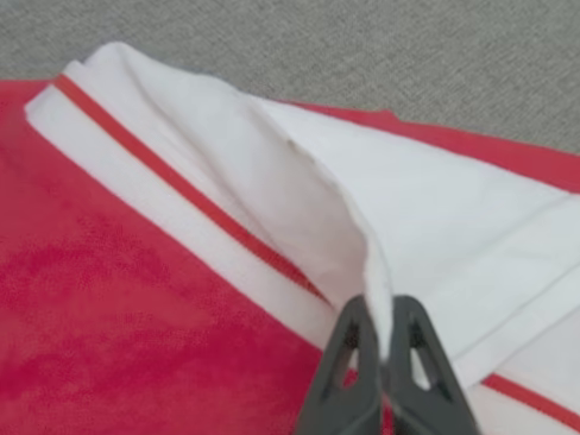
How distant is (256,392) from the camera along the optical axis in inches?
5.35

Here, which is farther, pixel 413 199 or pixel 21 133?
pixel 21 133

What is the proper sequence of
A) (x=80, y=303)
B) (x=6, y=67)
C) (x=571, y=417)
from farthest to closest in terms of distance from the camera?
(x=6, y=67)
(x=80, y=303)
(x=571, y=417)

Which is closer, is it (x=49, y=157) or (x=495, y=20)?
(x=49, y=157)

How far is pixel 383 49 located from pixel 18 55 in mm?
117

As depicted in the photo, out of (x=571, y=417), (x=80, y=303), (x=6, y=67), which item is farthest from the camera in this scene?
(x=6, y=67)

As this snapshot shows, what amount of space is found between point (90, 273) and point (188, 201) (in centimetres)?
2.9

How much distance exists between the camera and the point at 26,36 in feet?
0.674

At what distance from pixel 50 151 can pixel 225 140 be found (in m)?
0.046

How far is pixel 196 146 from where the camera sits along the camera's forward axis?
144mm

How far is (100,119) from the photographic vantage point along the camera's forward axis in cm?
15.2

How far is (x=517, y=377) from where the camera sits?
0.402 ft

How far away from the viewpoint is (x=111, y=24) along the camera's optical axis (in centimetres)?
20.9

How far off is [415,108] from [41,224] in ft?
0.383

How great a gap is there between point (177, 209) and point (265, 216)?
23mm

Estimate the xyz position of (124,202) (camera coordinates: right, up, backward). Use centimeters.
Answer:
(-3.9, 0.3, -15.0)

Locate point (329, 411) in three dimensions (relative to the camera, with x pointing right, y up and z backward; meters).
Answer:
(0.005, -0.026, -0.077)

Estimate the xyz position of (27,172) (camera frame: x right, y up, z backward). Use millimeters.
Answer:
(-63, 10, -156)

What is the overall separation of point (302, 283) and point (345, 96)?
80 mm

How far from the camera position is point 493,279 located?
12.3cm

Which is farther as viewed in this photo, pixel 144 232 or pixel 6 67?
pixel 6 67

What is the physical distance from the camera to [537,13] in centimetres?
22.3

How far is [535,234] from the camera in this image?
0.425ft
